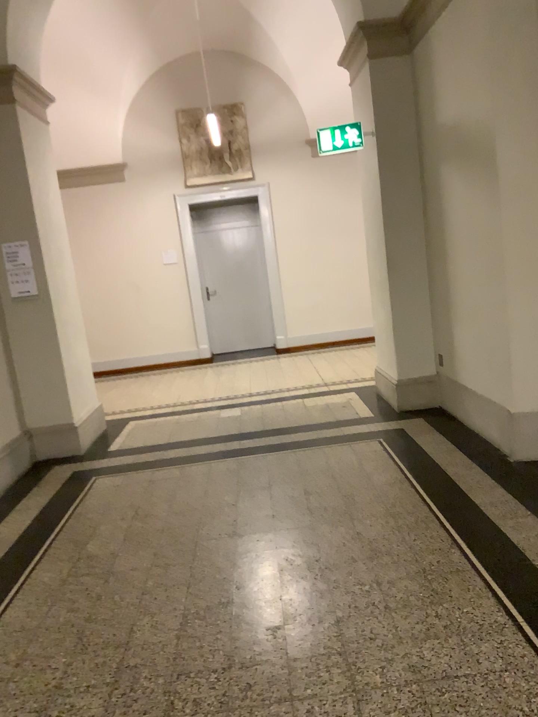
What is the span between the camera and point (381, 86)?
458cm

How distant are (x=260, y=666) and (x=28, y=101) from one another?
4.43m

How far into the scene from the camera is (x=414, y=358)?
486cm

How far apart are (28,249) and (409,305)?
3067mm

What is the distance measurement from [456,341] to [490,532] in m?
1.85

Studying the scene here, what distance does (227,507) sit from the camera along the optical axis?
3369 mm

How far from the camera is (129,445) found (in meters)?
4.77

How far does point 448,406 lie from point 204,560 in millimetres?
2627

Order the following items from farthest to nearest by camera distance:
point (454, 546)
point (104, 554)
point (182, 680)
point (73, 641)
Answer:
1. point (104, 554)
2. point (454, 546)
3. point (73, 641)
4. point (182, 680)

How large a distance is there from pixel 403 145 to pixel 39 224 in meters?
2.94

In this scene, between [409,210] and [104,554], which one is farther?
[409,210]

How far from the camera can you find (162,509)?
135 inches

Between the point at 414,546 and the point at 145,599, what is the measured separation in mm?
1193

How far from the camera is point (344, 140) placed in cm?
482

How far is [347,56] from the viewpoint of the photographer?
4.71 metres

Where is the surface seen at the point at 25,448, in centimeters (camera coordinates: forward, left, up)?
(460, 187, -75)

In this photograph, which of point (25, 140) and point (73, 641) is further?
point (25, 140)

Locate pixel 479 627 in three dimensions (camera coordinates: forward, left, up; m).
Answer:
(2.07, -0.73, -0.96)

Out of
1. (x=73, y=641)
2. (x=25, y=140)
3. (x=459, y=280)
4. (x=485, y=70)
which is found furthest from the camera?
(x=25, y=140)

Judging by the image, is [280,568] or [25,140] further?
[25,140]

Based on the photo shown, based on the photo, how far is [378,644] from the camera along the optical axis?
6.73 ft

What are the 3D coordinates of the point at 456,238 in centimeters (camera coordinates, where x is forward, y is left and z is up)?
(402, -127, 76)

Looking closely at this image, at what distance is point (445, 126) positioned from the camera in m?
3.92
